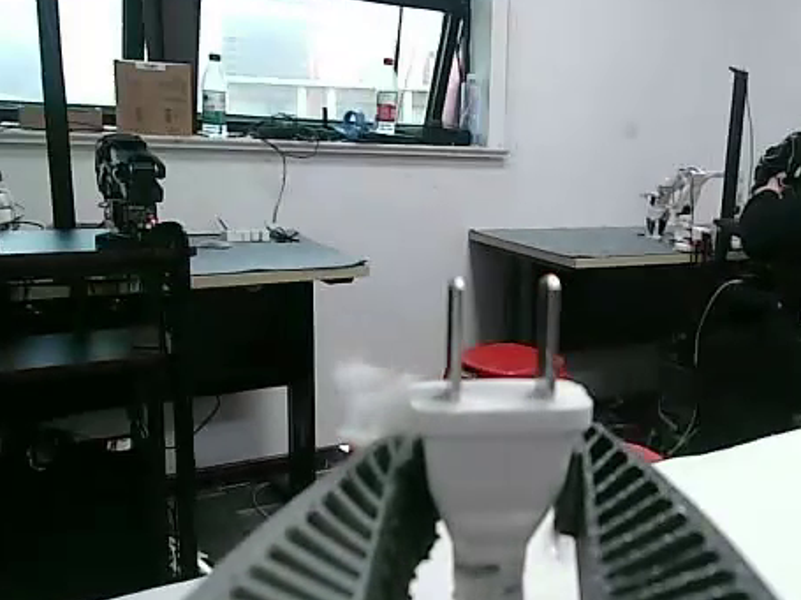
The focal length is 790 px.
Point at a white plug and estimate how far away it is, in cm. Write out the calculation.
Location: (500, 440)
Edge pixels: (428, 478), (577, 443)
Size in pixels = sqrt((577 - 428)**2 + (478 - 443)**2) = 153 px
True size ~ 2.1 cm
Distance = focal length * true size / size in pixels = 790 * 2.1 / 153 = 10.8 cm
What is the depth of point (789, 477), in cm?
64.1
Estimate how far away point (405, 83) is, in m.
1.930
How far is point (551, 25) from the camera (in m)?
2.011
